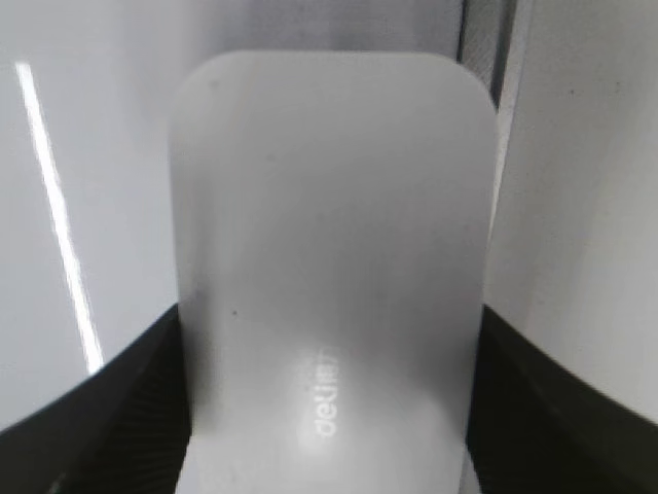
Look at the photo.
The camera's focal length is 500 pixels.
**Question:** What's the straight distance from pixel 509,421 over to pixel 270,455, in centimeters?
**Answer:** Approximately 5.1 centimeters.

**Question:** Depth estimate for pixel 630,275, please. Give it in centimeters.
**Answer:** Around 18.4 centimeters.

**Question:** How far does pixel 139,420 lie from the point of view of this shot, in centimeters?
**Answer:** The depth is 8.2 centimeters.

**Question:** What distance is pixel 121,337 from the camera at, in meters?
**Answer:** I'd estimate 0.197 meters.

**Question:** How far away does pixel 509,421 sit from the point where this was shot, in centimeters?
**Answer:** About 8.6 centimeters.

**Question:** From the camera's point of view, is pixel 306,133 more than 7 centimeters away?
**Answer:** yes

